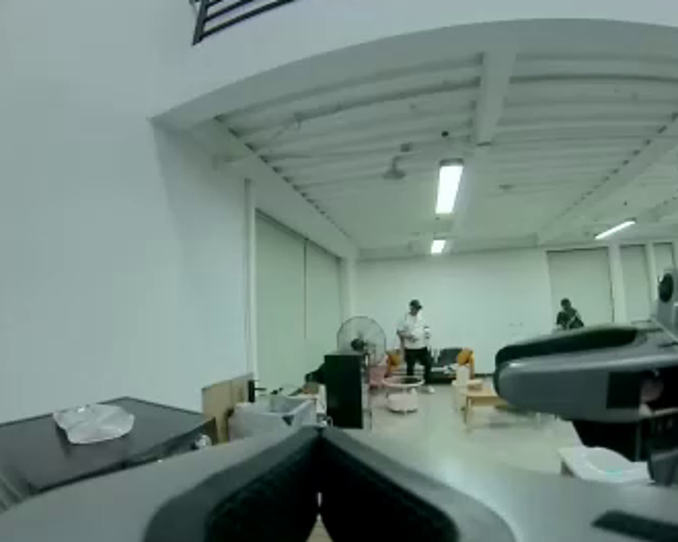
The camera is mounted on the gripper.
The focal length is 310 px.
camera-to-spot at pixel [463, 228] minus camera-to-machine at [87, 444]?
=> 4.44 m
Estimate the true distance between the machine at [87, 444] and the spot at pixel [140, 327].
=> 0.98 m
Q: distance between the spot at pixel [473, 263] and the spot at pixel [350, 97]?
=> 4.53 m
